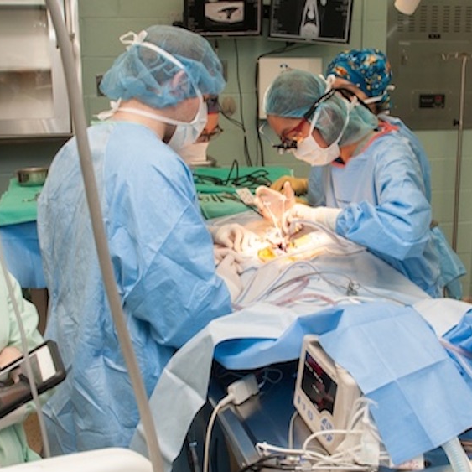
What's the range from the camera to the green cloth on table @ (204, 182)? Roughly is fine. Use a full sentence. The z-distance from the camera to the green cloth on table @ (204, 182) is 320 cm.
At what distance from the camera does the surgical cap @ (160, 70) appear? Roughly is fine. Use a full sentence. The surgical cap @ (160, 70) sits 210 cm from the camera.
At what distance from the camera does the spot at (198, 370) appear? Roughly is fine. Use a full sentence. The spot at (198, 370) appears at a camera distance of 179 cm.
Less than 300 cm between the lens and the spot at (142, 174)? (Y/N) Y.
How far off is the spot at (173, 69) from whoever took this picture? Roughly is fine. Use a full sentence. The z-distance from the camera to the spot at (173, 69) is 210 cm.
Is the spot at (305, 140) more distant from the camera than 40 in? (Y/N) Y.
